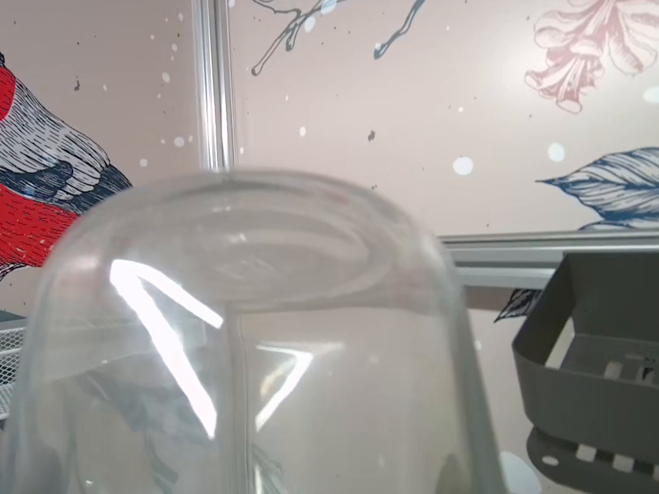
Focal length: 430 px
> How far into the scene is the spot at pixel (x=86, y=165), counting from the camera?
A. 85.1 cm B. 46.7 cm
B
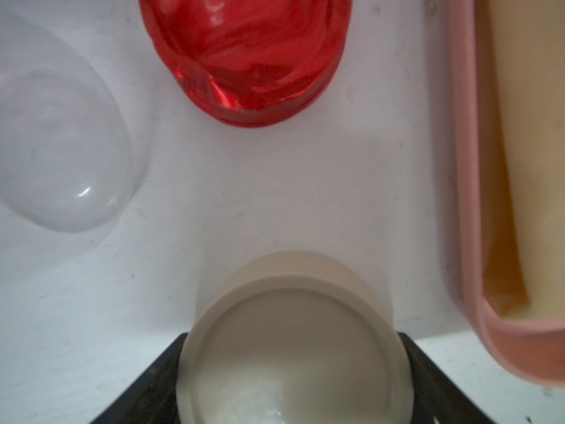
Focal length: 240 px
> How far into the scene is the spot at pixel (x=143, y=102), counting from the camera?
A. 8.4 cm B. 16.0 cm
A
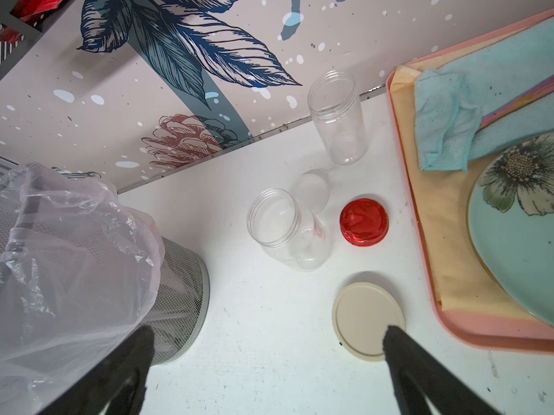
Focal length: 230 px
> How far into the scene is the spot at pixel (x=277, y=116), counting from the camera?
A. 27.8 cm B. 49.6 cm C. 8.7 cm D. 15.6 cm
B
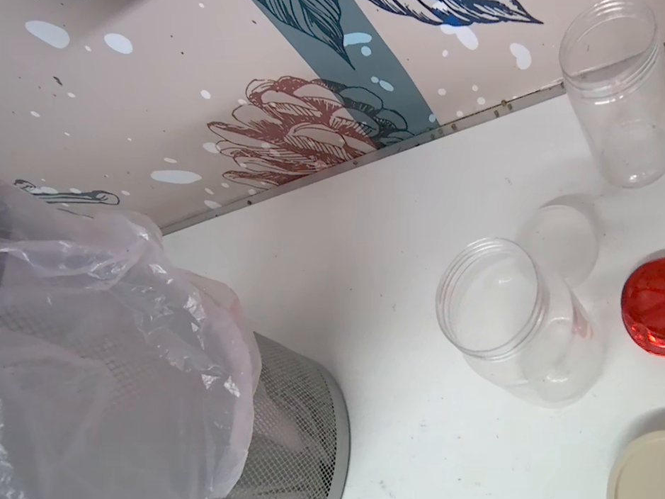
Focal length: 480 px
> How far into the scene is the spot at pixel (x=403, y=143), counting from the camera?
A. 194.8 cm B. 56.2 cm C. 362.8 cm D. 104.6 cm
B
